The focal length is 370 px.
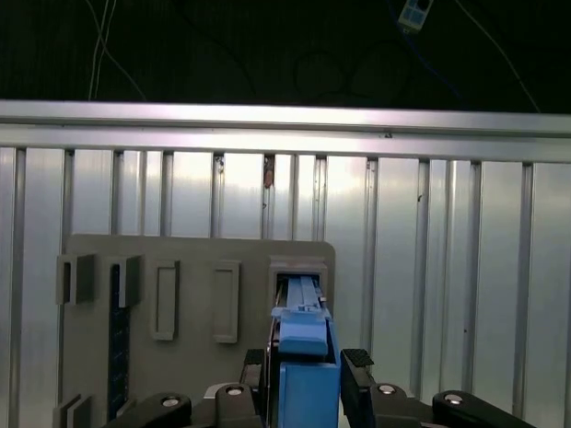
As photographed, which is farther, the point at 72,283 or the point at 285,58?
the point at 285,58

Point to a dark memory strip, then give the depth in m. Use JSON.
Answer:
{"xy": [118, 336], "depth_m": 0.261}

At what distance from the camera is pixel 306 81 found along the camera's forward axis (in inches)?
39.96

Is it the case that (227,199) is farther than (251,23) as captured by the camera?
No

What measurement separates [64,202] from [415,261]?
0.921 ft

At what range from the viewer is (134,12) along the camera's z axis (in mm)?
1043

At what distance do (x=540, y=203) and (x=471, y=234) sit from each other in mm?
57

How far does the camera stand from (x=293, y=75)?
1.018 meters

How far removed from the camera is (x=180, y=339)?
27.5cm

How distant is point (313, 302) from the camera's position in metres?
0.173

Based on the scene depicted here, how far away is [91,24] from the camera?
3.443ft

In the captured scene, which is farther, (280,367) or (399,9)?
(399,9)

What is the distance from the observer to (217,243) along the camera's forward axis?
0.903 feet

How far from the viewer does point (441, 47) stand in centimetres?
102.6

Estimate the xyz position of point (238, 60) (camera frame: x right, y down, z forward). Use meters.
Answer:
(-0.130, -0.430, 1.026)

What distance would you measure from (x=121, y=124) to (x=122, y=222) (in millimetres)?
77

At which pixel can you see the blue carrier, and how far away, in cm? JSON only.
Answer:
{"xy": [304, 382], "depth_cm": 12.6}

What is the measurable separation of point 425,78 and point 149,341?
1.004 metres

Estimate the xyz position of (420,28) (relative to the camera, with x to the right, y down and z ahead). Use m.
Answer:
(0.380, -0.524, 1.032)
